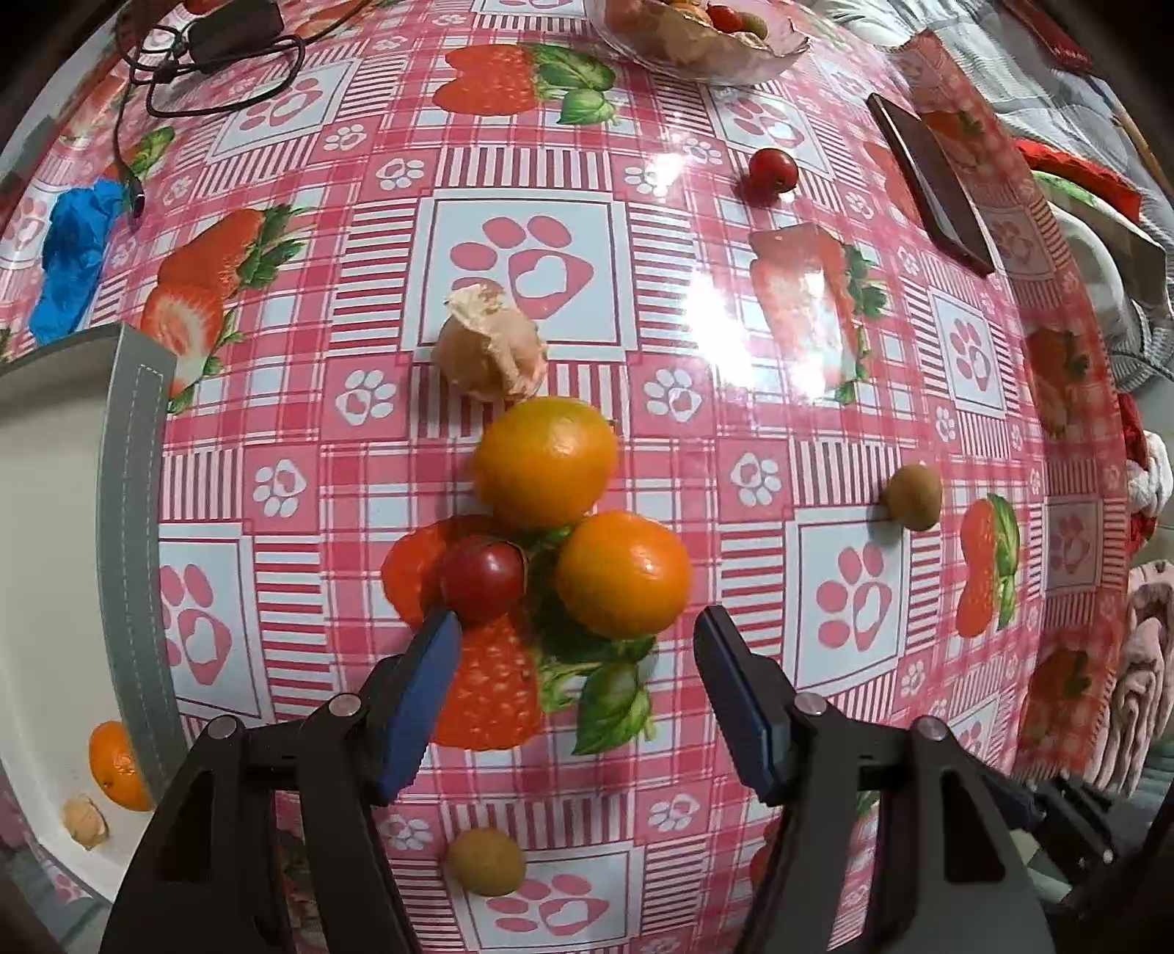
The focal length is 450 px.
A robot computes the horizontal offset from the cherry tomato located at [483, 574] to the small brown fruit located at [915, 488] in image pixels, with x increasing rightward. Is that offset positive or negative?
Answer: Positive
For the small brown fruit located at [915, 488] to come late in a sideways sweep across the picture, which side should the sweep start on, left or right?
Answer: Left
